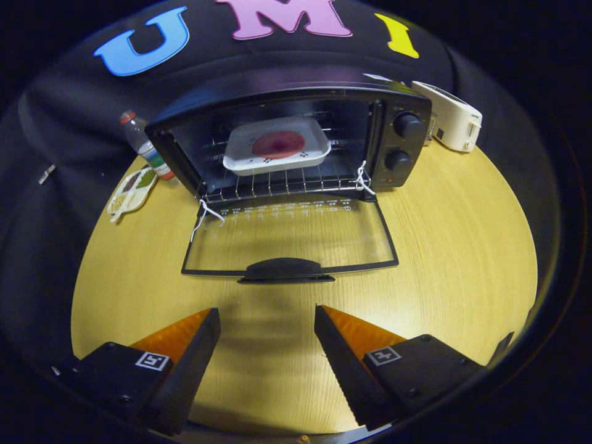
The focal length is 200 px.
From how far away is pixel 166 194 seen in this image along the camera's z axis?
38.5 cm

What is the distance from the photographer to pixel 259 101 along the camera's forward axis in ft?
0.531

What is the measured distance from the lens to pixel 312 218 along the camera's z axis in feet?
1.012

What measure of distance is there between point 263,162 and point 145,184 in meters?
0.351

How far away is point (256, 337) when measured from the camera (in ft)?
0.727

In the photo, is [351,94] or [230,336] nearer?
[351,94]

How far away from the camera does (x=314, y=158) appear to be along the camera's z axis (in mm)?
251

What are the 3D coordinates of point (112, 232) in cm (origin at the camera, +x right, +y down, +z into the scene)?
(-46.1, 2.6, 35.5)

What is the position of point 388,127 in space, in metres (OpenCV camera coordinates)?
(0.115, -0.129, 0.198)

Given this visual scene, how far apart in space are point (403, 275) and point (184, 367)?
276mm

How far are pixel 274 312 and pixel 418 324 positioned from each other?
204 mm

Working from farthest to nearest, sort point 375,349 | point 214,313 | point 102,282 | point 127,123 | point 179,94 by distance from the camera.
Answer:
point 179,94
point 102,282
point 127,123
point 214,313
point 375,349

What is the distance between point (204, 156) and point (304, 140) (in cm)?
15.6

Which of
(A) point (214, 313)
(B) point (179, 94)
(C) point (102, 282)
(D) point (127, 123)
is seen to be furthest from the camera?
(B) point (179, 94)

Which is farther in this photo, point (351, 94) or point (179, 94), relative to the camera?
point (179, 94)

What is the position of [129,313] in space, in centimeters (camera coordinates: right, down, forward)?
(-30.7, 19.9, 24.3)

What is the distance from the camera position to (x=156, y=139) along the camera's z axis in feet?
0.586

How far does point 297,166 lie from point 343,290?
19.7 cm

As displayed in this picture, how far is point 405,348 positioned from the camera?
69mm

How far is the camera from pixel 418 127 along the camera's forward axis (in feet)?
0.597

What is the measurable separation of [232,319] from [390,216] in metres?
0.294

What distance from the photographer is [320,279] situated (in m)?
0.257

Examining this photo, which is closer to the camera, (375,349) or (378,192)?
(375,349)
